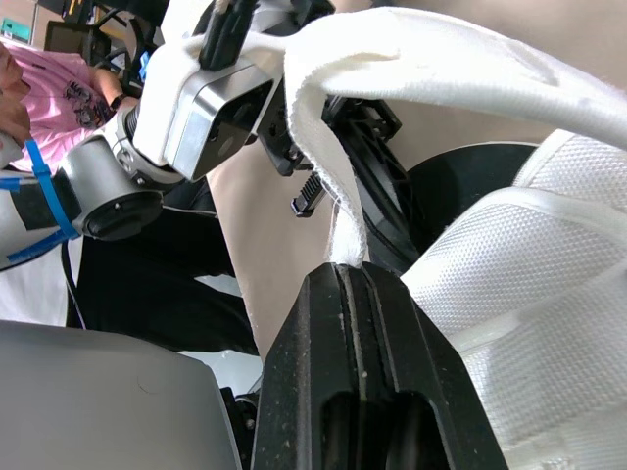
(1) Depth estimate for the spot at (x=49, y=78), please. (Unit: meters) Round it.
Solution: 0.96 m
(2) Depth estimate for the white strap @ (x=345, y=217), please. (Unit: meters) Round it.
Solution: 0.09 m
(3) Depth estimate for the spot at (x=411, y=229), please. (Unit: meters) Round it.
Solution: 0.16 m
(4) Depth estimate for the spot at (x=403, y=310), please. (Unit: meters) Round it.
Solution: 0.07 m
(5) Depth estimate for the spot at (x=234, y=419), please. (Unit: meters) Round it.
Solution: 0.30 m
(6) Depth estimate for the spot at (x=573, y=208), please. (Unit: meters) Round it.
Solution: 0.12 m
